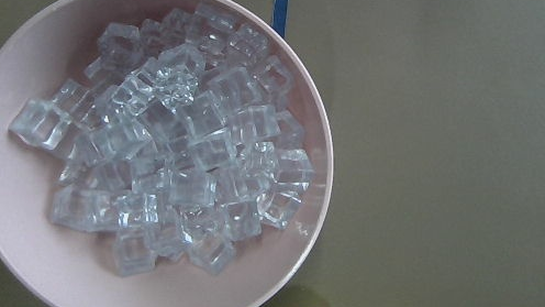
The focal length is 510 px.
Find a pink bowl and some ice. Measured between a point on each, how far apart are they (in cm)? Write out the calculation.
Pink bowl: pixel (176, 300), depth: about 31.8 cm
Ice: pixel (134, 259), depth: about 33.4 cm
Difference across the image: about 3.8 cm
Depth difference = 33.4 - 31.8 = 1.6 cm
Total distance = sqrt(difference across the image^2 + depth difference^2) = sqrt(3.8^2 + 1.6^2) = 4.1 cm
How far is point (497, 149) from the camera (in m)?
0.380
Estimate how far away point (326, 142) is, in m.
0.282
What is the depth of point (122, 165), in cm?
32.1
